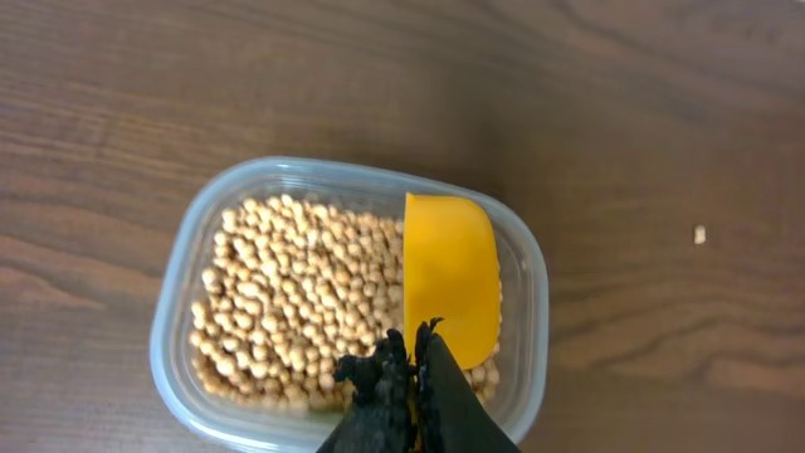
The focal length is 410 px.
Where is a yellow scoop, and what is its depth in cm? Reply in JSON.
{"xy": [450, 256], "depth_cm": 12.2}
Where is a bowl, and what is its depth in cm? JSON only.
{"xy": [365, 189], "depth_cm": 18.7}
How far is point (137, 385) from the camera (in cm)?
21.0
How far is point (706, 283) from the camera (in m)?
0.289
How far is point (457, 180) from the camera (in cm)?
27.3
